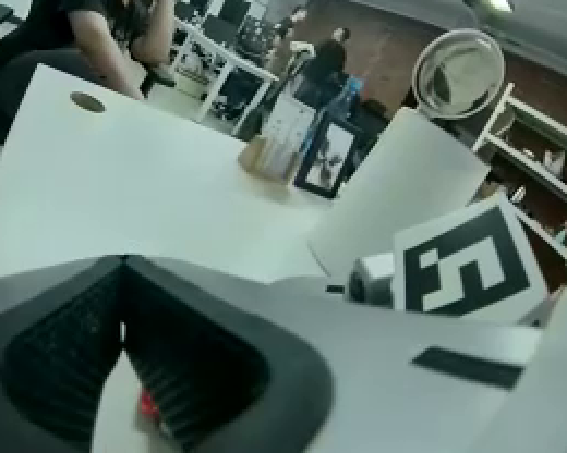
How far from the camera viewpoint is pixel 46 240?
0.211 m

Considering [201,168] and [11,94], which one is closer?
[201,168]

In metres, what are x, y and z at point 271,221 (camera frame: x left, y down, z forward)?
(0.016, -0.007, 0.496)

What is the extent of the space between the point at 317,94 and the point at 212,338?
4625 mm

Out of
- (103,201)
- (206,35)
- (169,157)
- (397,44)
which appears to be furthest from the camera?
(397,44)

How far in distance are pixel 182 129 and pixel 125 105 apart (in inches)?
4.47

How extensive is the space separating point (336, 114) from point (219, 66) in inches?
136.81

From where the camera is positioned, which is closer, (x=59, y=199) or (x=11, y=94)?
(x=59, y=199)

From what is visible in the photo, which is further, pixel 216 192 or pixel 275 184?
pixel 275 184

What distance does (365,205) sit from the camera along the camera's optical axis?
17.97 inches

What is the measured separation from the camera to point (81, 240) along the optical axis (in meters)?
0.238

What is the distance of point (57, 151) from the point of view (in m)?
0.281

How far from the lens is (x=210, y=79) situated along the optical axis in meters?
3.706

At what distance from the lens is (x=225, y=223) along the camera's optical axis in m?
0.413

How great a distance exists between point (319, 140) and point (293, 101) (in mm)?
117

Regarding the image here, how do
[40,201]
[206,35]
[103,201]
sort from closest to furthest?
1. [40,201]
2. [103,201]
3. [206,35]

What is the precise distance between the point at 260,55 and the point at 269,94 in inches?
18.05

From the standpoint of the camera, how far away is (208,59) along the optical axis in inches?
144.38

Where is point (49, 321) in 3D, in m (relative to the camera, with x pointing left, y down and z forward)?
(0.051, 0.027, 0.067)

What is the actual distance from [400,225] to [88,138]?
0.389m

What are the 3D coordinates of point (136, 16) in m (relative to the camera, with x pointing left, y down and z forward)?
(0.466, -0.724, 0.911)

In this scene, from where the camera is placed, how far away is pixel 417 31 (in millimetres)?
4440

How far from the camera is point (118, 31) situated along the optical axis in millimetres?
874
